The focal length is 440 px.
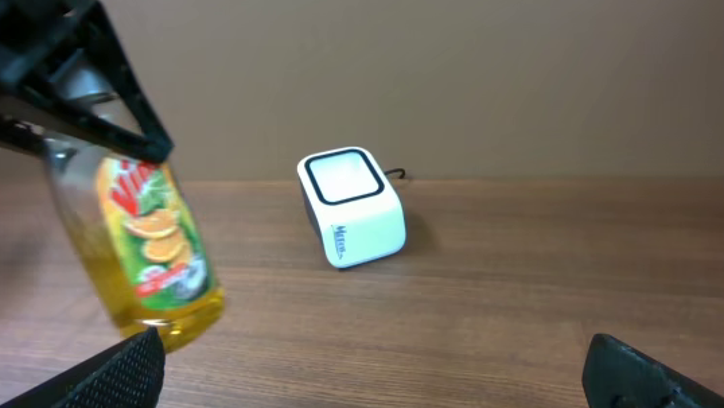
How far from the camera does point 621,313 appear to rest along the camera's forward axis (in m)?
0.355

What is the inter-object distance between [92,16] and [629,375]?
0.224 m

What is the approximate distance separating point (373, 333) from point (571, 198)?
32.6 cm

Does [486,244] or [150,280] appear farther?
[486,244]

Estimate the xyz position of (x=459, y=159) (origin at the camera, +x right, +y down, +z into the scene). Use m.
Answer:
(0.138, -0.063, 0.611)

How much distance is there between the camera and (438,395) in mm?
306

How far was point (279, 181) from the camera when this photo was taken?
2.252ft

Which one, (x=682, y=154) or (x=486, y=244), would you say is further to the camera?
(x=682, y=154)

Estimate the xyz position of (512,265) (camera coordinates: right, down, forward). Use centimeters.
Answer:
(14.9, 6.1, 42.8)

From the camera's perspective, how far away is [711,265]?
394mm

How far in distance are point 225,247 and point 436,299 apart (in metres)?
0.266

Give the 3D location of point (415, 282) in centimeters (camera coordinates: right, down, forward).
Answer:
(5.2, 7.5, 42.3)

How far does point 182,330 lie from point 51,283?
36.3 cm

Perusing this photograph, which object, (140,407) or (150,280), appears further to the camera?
(150,280)

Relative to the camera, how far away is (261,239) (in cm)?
53.2

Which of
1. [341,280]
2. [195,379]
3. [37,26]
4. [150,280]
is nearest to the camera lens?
[37,26]

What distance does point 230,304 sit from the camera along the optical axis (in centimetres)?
42.2

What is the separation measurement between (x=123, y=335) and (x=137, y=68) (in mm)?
535

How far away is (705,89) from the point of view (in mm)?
501

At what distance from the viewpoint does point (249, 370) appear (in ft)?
1.135

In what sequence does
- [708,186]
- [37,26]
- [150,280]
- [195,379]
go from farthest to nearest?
[708,186] → [195,379] → [150,280] → [37,26]

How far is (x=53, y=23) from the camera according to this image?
0.168 metres

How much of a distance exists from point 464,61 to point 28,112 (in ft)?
1.568
